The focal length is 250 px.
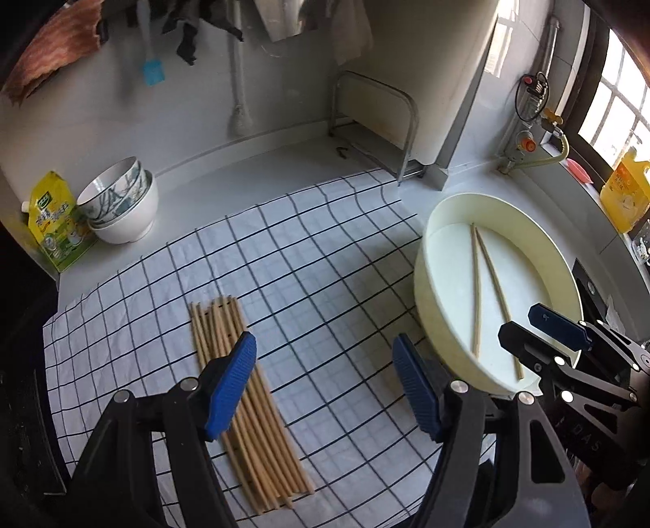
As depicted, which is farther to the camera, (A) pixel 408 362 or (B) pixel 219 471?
(B) pixel 219 471

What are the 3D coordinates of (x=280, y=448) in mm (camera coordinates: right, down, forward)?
(-43, 172, 197)

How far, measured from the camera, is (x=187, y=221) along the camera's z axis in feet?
1.150

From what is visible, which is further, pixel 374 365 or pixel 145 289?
pixel 145 289

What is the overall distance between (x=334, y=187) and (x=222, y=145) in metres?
0.240

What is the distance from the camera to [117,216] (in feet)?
0.812

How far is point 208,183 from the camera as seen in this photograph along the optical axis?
39.9cm

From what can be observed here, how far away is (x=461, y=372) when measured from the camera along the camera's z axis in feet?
0.691

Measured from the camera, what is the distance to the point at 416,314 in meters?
0.287

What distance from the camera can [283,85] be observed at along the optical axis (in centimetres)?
36.2

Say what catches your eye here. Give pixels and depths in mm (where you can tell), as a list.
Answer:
- checked cloth [325, 260]: 321 mm
- yellow jug [625, 194]
- yellow pouch [52, 218]

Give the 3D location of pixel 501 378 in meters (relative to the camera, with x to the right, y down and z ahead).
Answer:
(0.207, 0.124, 0.219)

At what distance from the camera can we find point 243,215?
1.059ft

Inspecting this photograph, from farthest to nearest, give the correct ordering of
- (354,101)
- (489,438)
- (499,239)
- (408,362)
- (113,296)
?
1. (354,101)
2. (499,239)
3. (113,296)
4. (489,438)
5. (408,362)

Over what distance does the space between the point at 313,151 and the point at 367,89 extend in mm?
171

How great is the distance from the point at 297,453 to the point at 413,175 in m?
0.463

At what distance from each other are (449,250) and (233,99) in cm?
42.9

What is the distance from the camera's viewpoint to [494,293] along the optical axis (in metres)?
0.280
